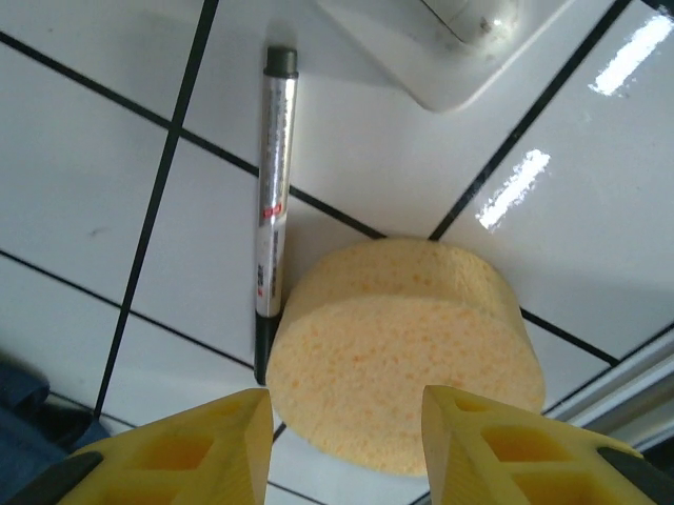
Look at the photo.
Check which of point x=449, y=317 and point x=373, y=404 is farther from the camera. Point x=373, y=404
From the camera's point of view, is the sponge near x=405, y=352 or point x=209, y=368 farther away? Point x=209, y=368
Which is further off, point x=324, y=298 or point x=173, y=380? Point x=173, y=380
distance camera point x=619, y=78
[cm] 11.7 cm
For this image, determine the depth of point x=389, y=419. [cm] 16.3 cm
